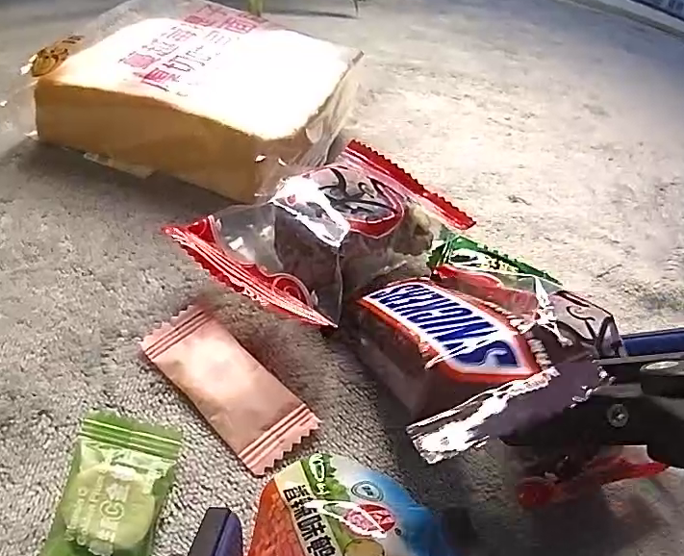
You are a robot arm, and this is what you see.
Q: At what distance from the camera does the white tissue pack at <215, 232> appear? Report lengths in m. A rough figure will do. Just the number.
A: No white tissue pack in view.
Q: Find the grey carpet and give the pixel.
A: <540, 60>
